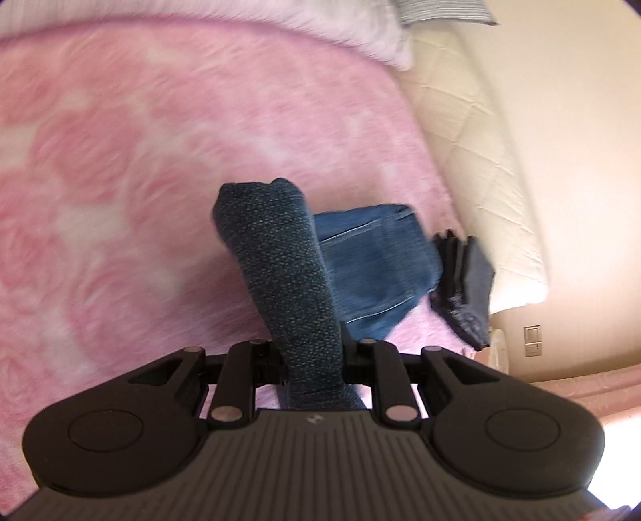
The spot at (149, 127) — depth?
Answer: 28.6 centimetres
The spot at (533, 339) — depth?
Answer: 107.1 centimetres
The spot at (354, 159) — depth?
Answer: 56.3 centimetres
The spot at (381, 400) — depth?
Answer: 6.6 centimetres
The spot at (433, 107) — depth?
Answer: 87.8 centimetres
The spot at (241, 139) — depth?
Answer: 38.0 centimetres
